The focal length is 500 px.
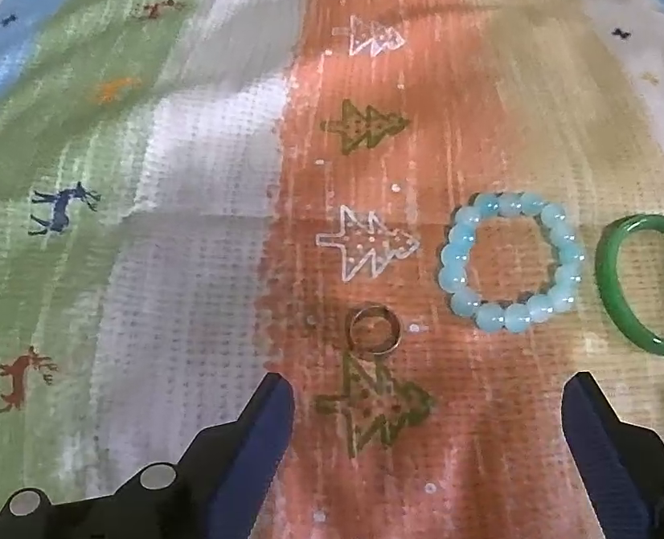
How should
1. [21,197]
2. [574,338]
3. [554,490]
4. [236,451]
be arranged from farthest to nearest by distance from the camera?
[21,197] > [574,338] > [554,490] > [236,451]

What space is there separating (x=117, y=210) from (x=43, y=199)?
0.144ft

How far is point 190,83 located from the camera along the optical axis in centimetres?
24.3

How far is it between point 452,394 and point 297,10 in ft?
0.784

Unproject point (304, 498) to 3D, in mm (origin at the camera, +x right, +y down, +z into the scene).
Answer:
(-12, 76, 153)

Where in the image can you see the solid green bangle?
(662, 283)

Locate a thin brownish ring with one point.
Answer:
[373, 332]

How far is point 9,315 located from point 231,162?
0.122 m

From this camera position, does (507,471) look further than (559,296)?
No

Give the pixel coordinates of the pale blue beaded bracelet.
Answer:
(512, 265)

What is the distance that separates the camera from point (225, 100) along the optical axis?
0.237 metres

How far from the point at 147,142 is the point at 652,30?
364 millimetres

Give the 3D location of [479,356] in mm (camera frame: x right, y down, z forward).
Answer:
(55, 33, 180)

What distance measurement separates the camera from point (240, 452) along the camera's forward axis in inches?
3.50

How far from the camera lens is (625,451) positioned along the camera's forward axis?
0.246ft

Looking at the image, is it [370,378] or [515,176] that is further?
[515,176]

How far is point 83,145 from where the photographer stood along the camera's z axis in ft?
0.723

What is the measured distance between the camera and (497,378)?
17.5 centimetres

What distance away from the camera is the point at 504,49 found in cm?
26.7

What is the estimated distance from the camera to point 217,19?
0.272 m
